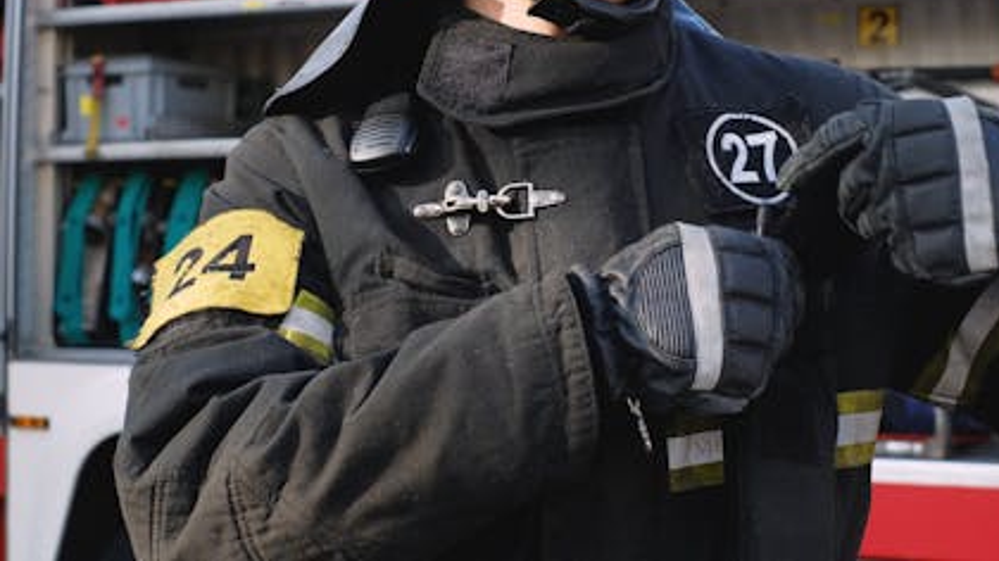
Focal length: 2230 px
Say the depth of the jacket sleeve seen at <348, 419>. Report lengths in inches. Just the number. 55
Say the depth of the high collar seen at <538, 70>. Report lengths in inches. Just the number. 62
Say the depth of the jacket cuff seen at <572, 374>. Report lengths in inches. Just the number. 54
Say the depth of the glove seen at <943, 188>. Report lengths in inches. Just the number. 55
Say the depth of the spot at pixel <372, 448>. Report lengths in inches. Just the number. 55
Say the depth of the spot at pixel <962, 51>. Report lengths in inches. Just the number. 144
